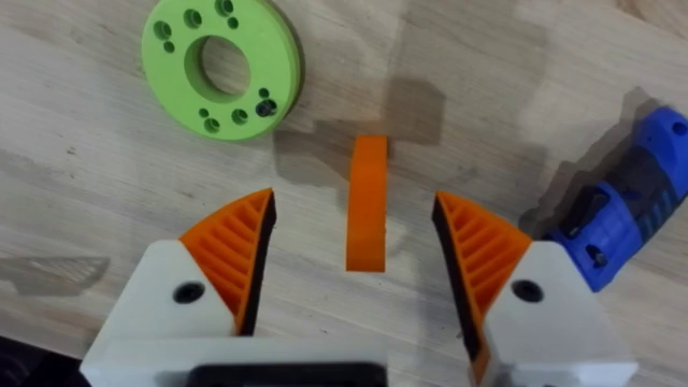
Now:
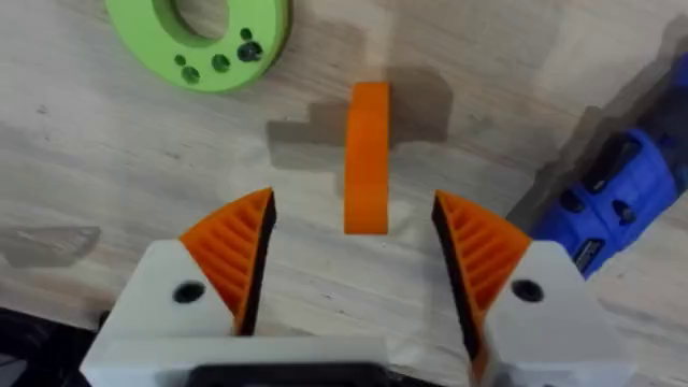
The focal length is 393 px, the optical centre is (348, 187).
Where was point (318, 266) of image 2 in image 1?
[317, 301]
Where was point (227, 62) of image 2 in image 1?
[245, 115]
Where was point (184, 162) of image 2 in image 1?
[197, 201]
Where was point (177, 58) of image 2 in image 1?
[201, 111]
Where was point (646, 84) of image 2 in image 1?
[612, 143]
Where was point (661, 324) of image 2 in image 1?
[642, 364]
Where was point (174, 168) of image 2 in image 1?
[187, 206]
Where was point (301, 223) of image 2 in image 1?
[302, 259]
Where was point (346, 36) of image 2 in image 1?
[350, 95]
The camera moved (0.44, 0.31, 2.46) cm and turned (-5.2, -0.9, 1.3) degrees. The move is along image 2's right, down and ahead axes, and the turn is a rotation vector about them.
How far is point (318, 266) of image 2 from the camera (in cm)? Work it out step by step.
Same point in image 1: (317, 301)
Lens distortion: small
Corrected for the turn = (317, 301) rotated by (5.2, 0.9, -1.3) degrees = (326, 264)
Parallax in x = 326 - 318 = 8 px, too small to triangulate
Depth ≈ 31.6 cm
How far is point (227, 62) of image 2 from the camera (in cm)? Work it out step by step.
Same point in image 1: (245, 115)
Lens distortion: small
Corrected for the turn = (245, 115) rotated by (5.2, 0.9, -1.3) degrees = (247, 80)
Parallax in x = 247 - 227 = 20 px
Pixels from centre = 247 - 348 = -101 px
Depth = (focal length × move right - pixels from centre × move ahead) / parallax = (393 × 0.44 - (-101) × 2.46) / 20 = (172.92 - (-248.46)) / 20 = 421.38 / 20 = 21.1 cm
